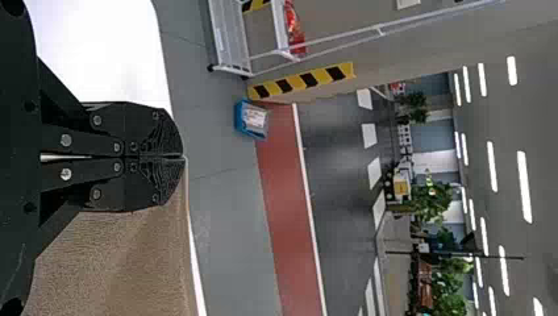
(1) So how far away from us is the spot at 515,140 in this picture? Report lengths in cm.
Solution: 523.3
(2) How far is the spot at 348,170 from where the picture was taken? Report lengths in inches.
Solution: 186.7
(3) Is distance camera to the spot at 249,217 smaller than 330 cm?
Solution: yes
